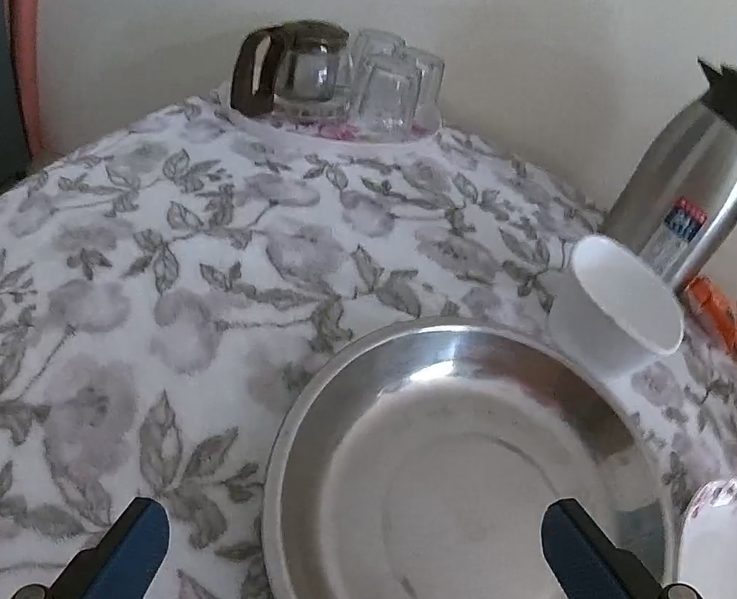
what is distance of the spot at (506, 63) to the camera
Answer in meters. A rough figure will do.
Looks like 0.53 meters.
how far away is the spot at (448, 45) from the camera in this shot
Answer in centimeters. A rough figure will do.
55 centimeters, roughly.
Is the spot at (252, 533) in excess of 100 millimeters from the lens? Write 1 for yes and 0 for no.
1
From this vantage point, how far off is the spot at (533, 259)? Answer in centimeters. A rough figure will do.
Somewhere near 40 centimeters.
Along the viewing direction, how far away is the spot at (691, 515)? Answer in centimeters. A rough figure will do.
Close to 23 centimeters.
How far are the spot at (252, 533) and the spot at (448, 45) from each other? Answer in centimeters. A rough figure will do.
Just about 62 centimeters.
